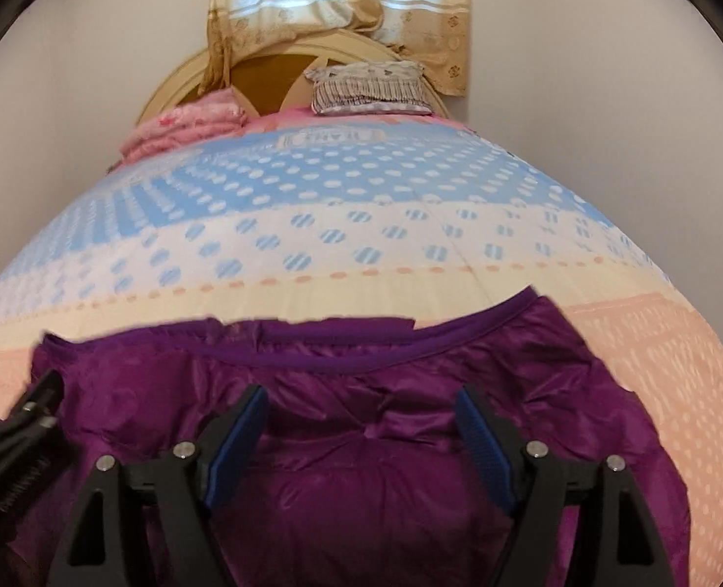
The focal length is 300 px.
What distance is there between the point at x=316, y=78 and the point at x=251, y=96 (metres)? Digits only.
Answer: 0.37
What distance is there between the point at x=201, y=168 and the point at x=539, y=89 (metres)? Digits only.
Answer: 1.80
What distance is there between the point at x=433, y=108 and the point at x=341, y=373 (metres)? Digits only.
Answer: 1.66
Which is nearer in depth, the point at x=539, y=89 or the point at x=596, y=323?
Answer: point at x=596, y=323
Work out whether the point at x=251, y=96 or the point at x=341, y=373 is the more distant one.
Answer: point at x=251, y=96
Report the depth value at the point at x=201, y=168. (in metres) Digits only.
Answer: 0.64
